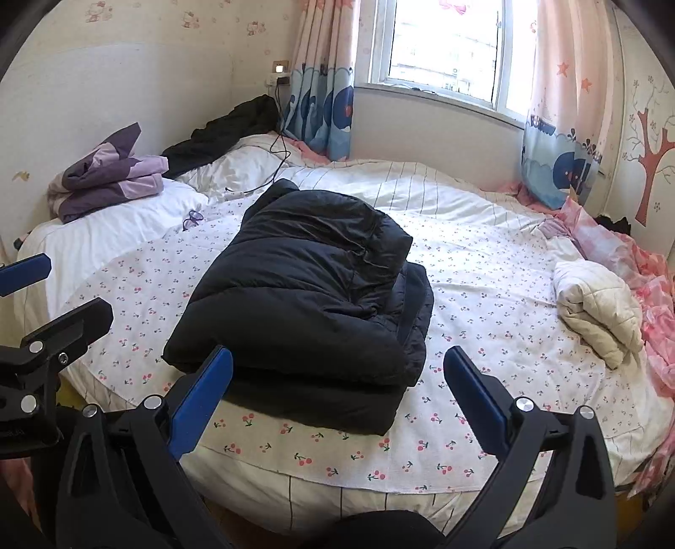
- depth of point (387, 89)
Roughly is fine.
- ~1033 mm.
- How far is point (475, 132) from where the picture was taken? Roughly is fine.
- ~1049 mm.
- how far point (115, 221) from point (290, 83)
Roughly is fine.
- ~1031 mm.
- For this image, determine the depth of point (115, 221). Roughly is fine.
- ~466 mm.
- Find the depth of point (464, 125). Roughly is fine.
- ~1047 mm.
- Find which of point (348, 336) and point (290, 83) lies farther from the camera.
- Point (290, 83).
